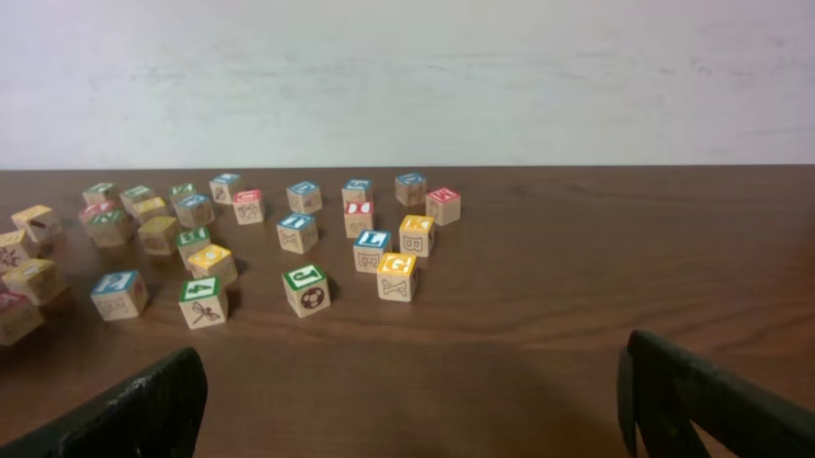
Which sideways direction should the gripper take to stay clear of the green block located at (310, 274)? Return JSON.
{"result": "right"}

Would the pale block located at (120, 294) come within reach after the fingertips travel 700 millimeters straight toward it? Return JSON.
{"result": true}

